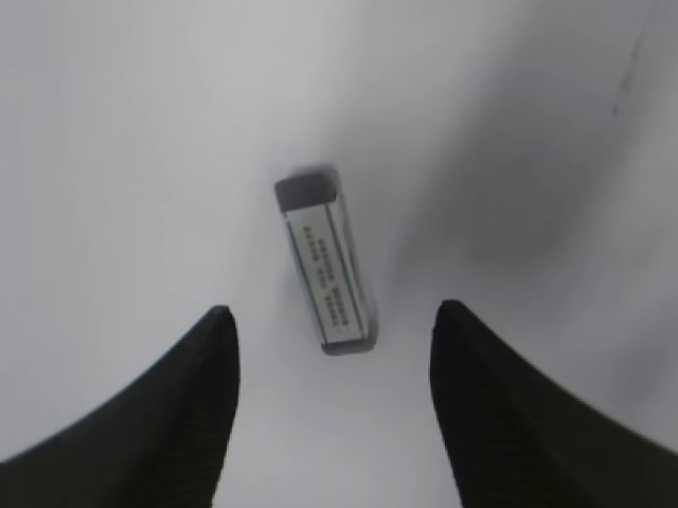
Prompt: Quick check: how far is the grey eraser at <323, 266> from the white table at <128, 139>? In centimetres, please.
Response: 6.5

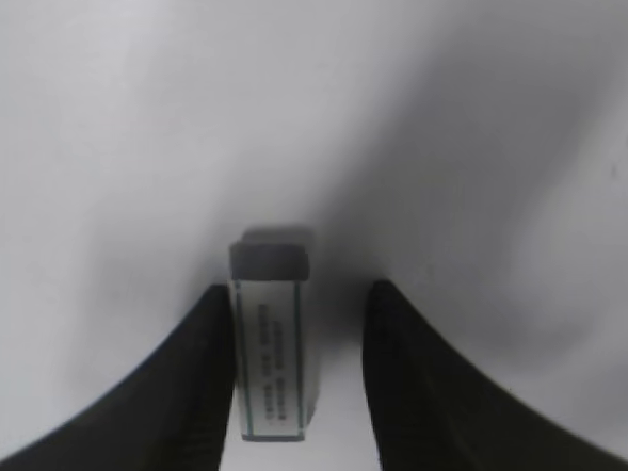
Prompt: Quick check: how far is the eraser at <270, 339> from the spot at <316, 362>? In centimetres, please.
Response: 2.2

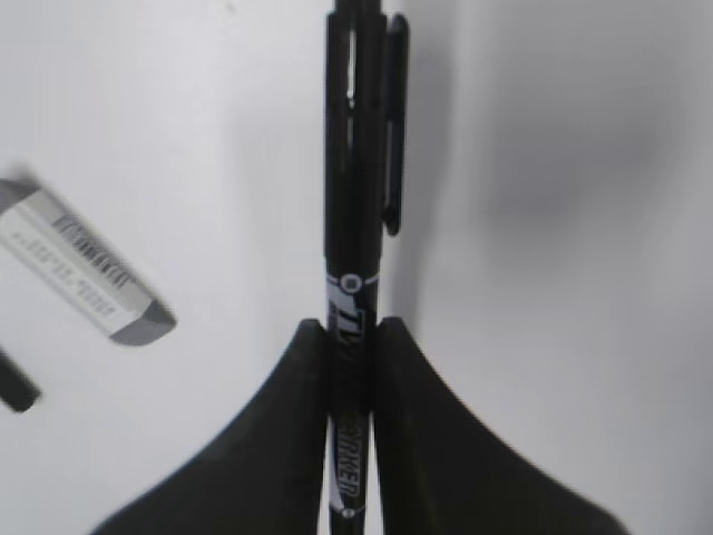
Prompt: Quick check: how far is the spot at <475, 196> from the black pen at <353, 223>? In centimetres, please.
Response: 6.8

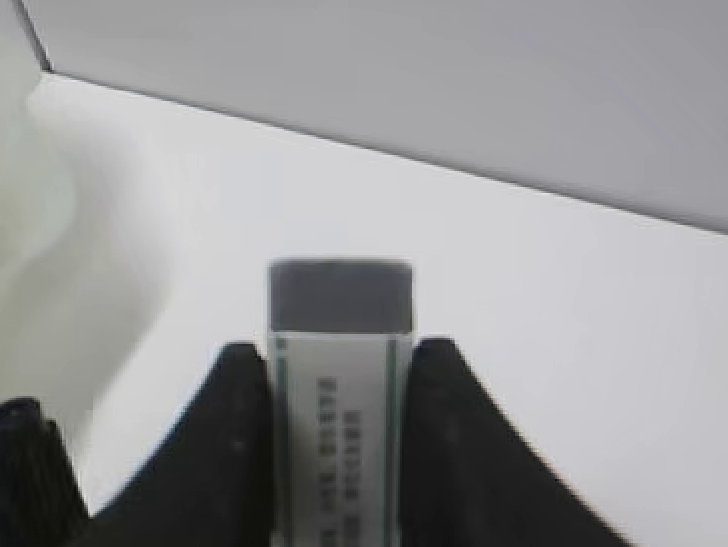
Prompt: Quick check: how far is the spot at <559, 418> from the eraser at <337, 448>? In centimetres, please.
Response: 15.8

